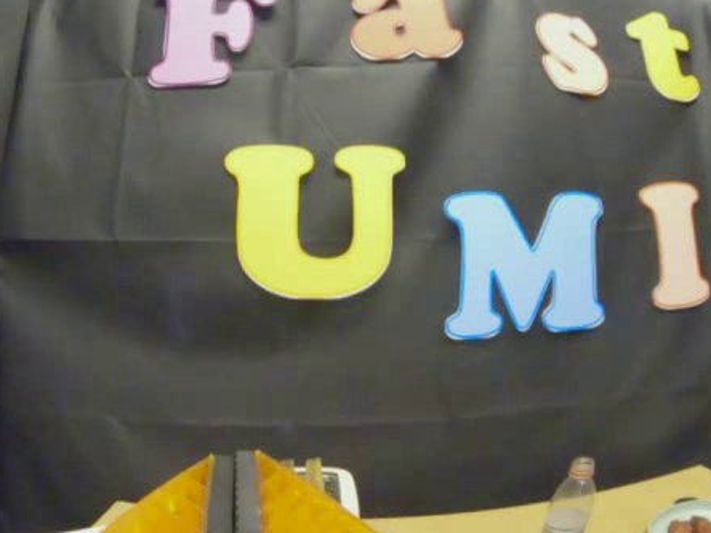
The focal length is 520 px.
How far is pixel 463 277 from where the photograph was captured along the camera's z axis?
3.106 feet

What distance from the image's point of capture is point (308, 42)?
0.985m

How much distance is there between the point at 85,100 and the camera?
3.096 feet

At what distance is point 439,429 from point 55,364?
75.2 cm

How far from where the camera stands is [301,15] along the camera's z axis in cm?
99.5

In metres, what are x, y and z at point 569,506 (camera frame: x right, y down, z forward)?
(0.295, 0.344, 0.553)

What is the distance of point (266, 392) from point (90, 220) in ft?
1.691

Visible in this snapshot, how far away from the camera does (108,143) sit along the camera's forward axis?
0.930 meters

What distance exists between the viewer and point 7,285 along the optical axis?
0.869 m

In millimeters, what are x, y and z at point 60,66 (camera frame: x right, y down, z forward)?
(-665, -534, 957)

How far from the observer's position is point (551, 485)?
2.956ft

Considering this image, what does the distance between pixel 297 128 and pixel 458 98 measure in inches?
13.73

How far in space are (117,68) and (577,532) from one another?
1.280 m

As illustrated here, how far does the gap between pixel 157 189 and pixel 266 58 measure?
39.0 cm

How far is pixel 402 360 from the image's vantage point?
3.027 feet

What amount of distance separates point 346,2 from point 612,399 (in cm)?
110.4

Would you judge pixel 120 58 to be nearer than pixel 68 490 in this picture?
No

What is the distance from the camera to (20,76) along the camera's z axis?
3.098ft

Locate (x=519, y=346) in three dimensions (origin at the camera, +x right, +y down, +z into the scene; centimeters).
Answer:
(31.9, 17.3, 93.6)
